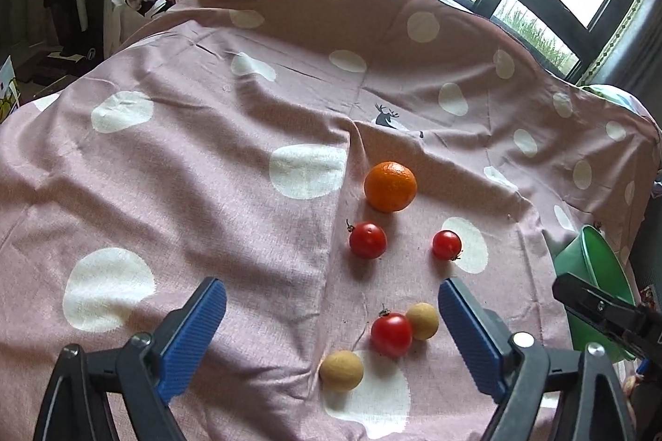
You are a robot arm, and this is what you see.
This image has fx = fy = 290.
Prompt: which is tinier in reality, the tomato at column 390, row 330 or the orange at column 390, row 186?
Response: The tomato

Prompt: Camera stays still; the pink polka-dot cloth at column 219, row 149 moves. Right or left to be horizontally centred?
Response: Right

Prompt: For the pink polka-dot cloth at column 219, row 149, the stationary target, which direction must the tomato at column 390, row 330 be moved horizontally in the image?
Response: Left

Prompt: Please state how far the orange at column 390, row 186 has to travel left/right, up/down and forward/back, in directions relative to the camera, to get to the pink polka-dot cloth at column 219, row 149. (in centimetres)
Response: Left: 14.7 centimeters, up: 3.3 centimeters, back: 1.0 centimeters

